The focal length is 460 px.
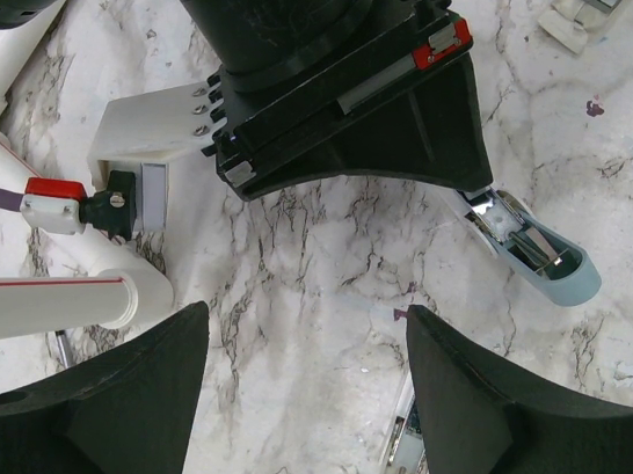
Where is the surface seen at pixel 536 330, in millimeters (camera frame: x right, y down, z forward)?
(120, 51, 242)

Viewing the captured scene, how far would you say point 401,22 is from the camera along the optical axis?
0.142m

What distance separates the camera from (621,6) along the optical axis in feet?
0.792

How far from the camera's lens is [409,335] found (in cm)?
14.4

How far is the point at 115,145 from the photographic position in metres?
0.173

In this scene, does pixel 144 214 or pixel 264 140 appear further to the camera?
pixel 144 214

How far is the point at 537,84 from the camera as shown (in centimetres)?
25.0

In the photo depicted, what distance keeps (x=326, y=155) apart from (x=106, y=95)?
0.693 feet

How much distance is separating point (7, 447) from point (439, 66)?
6.02 inches

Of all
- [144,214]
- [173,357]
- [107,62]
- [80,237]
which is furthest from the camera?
[107,62]

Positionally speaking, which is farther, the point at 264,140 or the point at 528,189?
the point at 528,189

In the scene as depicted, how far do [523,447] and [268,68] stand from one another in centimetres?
13.4

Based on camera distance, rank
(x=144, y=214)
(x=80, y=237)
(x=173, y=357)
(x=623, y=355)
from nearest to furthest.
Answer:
(x=173, y=357) → (x=144, y=214) → (x=623, y=355) → (x=80, y=237)

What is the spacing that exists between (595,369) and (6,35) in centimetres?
41.6

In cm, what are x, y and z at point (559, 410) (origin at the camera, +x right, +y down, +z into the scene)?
(3.5, 2.5, 6.3)

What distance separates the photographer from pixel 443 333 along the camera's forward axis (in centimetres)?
11.4

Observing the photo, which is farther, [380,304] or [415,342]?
[380,304]

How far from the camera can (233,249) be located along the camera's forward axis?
28.8 cm

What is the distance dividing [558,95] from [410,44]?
0.143 metres

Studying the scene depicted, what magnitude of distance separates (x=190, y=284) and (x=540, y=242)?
0.676ft

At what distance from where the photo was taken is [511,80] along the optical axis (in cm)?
25.3

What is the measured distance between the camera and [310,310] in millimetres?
273

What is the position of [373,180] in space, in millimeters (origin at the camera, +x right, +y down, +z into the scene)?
(34, -33, 268)
